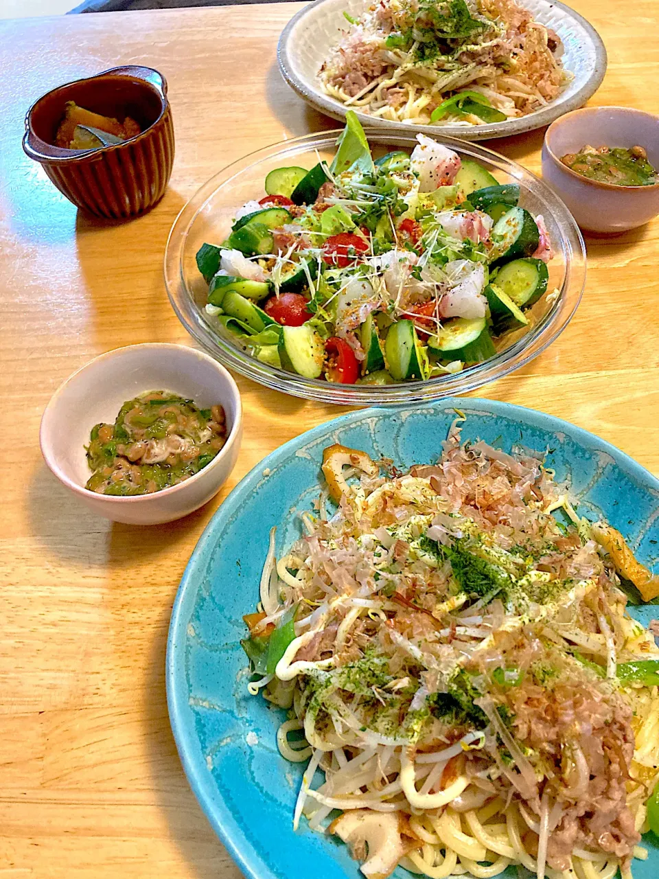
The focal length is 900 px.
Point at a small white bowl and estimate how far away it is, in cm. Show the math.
Pixel: (106, 404)
Edge pixels: (41, 451), (238, 398)
Apparent size = √((238 - 41)² + (451 - 398)²) = 204 px
Actual size ≈ 9.1 cm
Depth = focal length × actual size / apparent size = 900 × 9.1 / 204 = 40.1 cm
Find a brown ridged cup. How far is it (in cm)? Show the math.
Pixel: (116, 163)
Edge pixels: (97, 214), (121, 66)
Apparent size = √((121 - 97)² + (214 - 66)²) = 150 px
Actual size ≈ 8.7 cm
Depth = focal length × actual size / apparent size = 900 × 8.7 / 150 = 52.2 cm
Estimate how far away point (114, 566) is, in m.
0.39
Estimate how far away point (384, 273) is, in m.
0.47
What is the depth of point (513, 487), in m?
0.38
